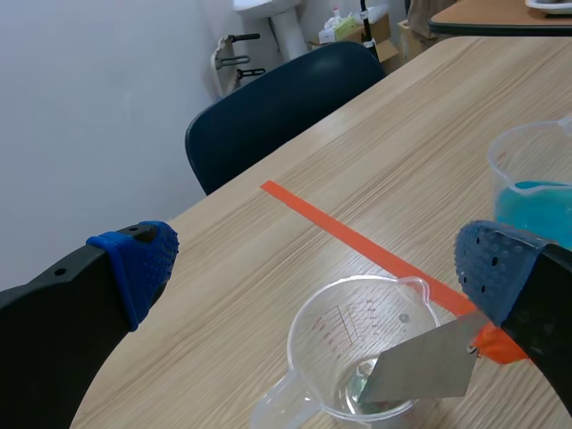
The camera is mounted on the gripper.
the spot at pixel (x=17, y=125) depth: 154 centimeters
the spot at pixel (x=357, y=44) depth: 70 centimeters
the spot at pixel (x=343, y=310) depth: 26 centimeters
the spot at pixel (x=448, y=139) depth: 47 centimeters
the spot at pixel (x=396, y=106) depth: 58 centimeters
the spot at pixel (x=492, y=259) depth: 9 centimeters
